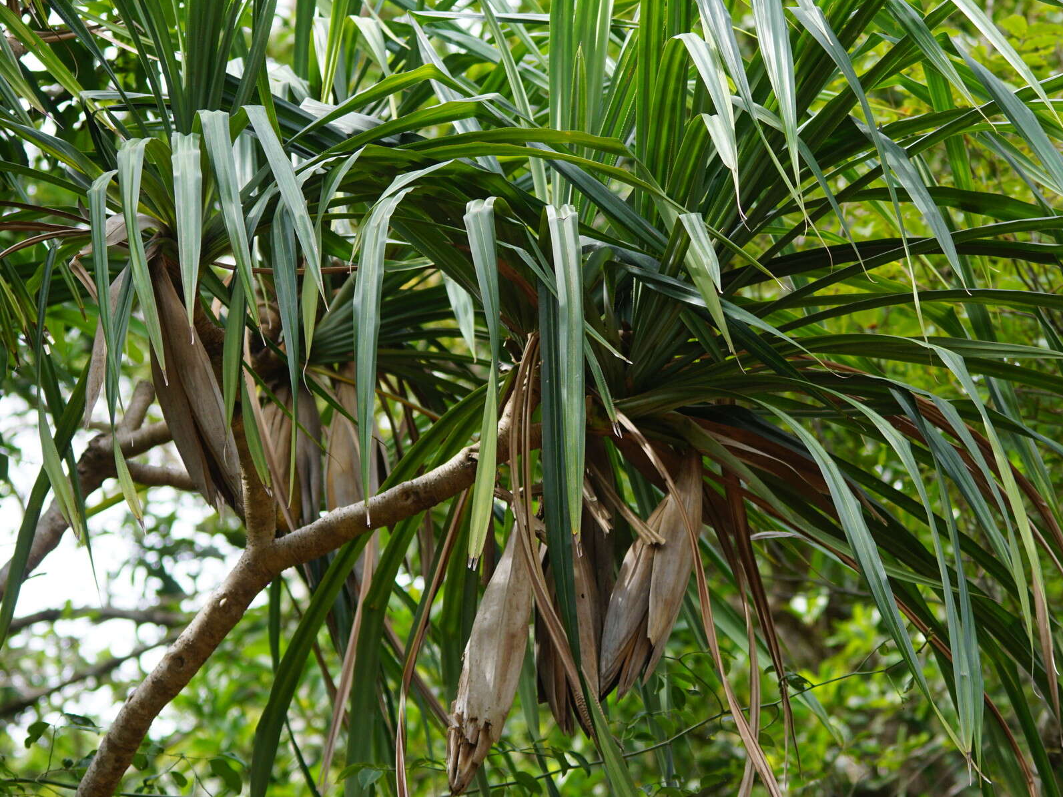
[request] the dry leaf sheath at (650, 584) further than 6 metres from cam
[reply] no
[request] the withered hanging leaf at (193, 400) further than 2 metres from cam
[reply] yes
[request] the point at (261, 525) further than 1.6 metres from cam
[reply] yes
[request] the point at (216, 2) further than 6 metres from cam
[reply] no
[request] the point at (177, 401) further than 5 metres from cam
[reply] no
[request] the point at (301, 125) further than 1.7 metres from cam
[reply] yes
